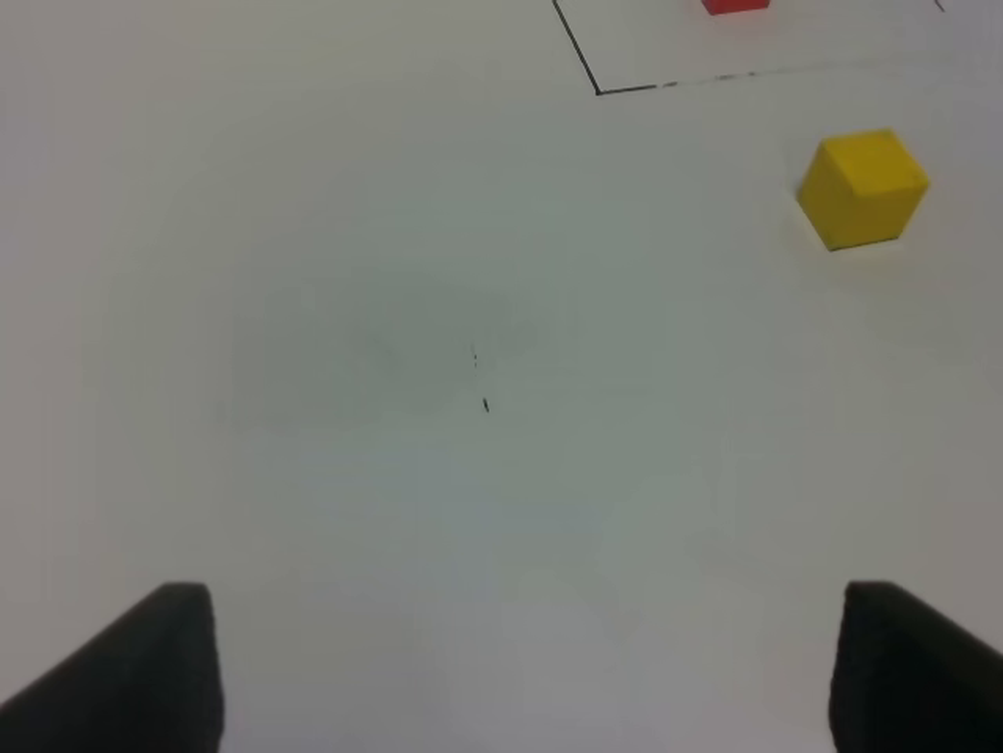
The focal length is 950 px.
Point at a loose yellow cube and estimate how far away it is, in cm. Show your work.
Position in the image: (861, 190)
Edge pixels: (798, 201), (926, 175)
Size in the image = sqrt((926 - 798)**2 + (201 - 175)**2) = 131 px
Actual size ~ 6.1 cm
Distance = focal length * actual size / size in the image = 950 * 6.1 / 131 = 44.2 cm
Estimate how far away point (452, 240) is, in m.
0.462
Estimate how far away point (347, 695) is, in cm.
33.6
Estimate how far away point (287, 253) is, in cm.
45.1
